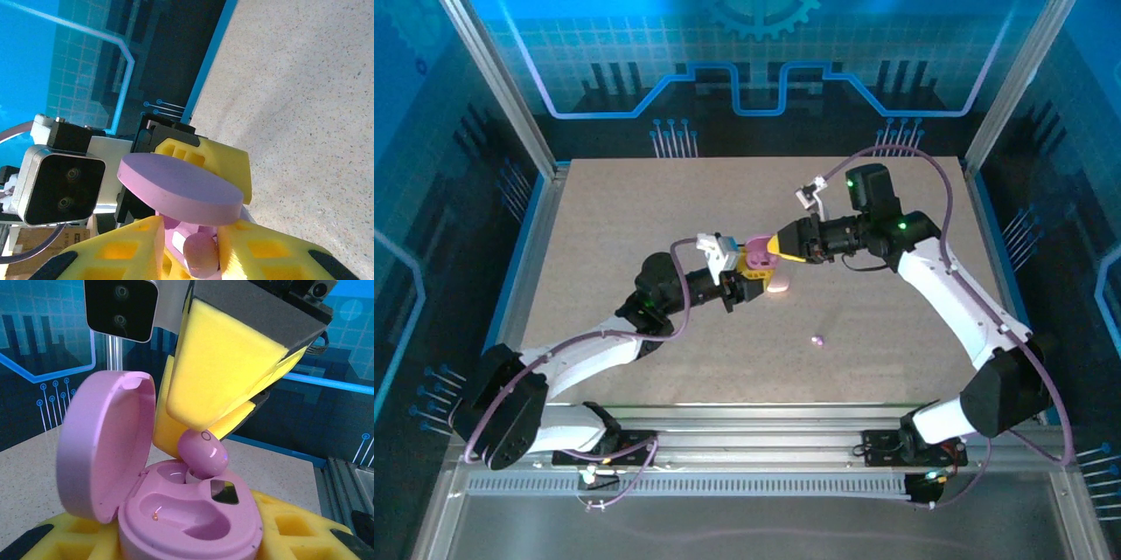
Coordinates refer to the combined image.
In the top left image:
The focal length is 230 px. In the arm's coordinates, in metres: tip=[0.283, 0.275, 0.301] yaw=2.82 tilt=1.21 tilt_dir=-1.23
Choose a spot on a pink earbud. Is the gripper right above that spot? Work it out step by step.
Pink earbud: at (201, 259)
Spot straight below the gripper: (197, 227)
Gap right in the image ≈ 0.004 m
Gap up in the image ≈ -0.012 m
Image right, in the arm's axes = (cos(yaw), sin(yaw)) = (cos(2.82), sin(2.82)) = (-0.949, 0.316)
Image up, in the arm's axes = (-sin(yaw), cos(yaw)) = (-0.316, -0.949)
Move = gap right * image right + gap up * image up = 0.004 * (-0.949, 0.316) + (-0.012) * (-0.316, -0.949) = (0.000, 0.013) m
New position = tip + move = (0.283, 0.275) + (0.000, 0.013) = (0.283, 0.288) m
Distance to move = sqrt(0.000^2 + 0.013^2) = 0.013 m
Lined up (within 0.02 m)? 0.013 < 0.02, so yes
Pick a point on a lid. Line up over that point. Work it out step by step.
Lid: at (182, 189)
Spot straight below the gripper: (197, 227)
Gap right in the image ≈ 0.017 m (measured in the arm's xy plane; from this camera angle, the point appears left of the landing spot)
Gap up in the image ≈ 0.011 m
Image right, in the arm's axes = (cos(yaw), sin(yaw)) = (cos(2.82), sin(2.82)) = (-0.949, 0.316)
Image up, in the arm's axes = (-sin(yaw), cos(yaw)) = (-0.316, -0.949)
Move = gap right * image right + gap up * image up = 0.017 * (-0.949, 0.316) + 0.011 * (-0.316, -0.949) = (-0.020, -0.005) m
New position = tip + move = (0.283, 0.275) + (-0.020, -0.005) = (0.263, 0.270) m
Distance to move = sqrt((-0.020)^2 + (-0.005)^2) = 0.021 m
Lined up before moving (within 0.02 m)? 0.021 >= 0.02, so no
